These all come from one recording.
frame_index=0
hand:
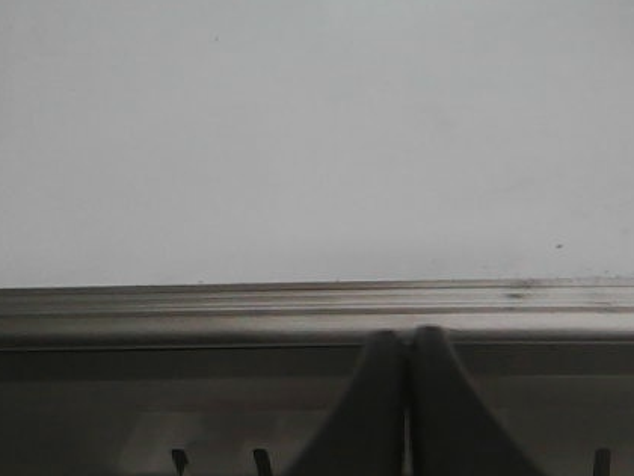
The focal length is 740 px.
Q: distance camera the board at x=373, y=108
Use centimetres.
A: 27 centimeters
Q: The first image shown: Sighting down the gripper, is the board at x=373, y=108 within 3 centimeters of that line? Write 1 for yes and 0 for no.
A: 1
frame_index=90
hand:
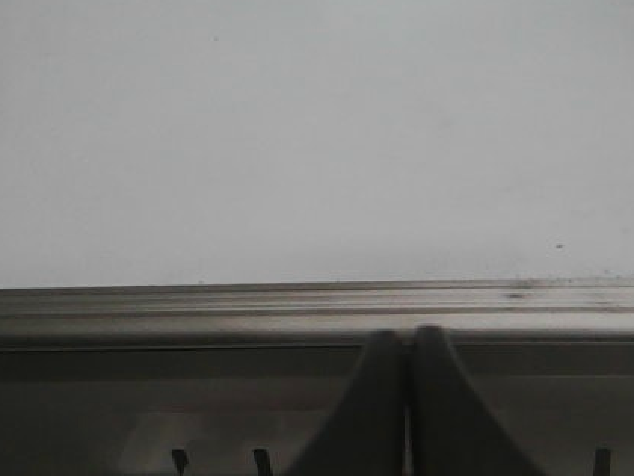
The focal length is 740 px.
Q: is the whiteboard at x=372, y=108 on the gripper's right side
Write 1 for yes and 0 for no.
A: 0
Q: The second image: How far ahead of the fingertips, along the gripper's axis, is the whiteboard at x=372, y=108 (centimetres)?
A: 16 centimeters
